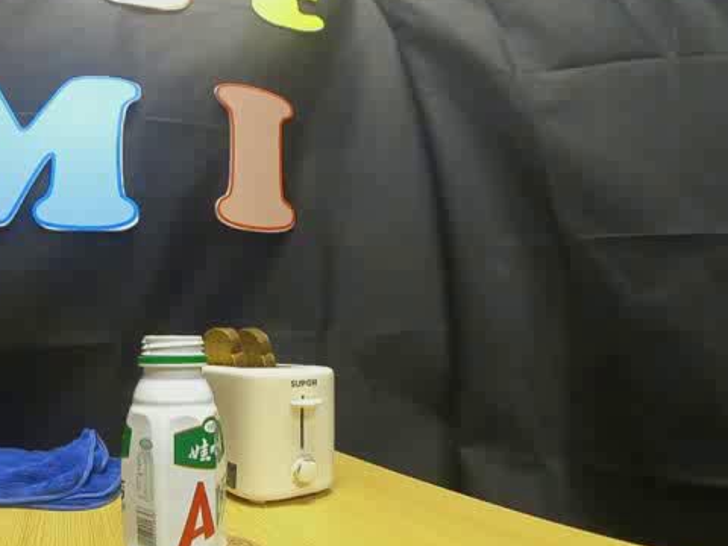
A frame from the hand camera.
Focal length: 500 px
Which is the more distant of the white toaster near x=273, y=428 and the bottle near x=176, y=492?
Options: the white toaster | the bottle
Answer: the white toaster
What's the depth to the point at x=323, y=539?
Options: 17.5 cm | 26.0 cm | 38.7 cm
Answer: 38.7 cm
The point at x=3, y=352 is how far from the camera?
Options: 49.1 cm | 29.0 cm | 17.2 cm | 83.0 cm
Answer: 49.1 cm
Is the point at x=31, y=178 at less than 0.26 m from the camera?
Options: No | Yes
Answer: No
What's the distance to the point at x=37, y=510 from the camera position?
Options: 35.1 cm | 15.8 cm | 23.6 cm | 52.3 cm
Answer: 35.1 cm
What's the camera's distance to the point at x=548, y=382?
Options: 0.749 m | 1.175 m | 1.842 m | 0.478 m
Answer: 0.749 m
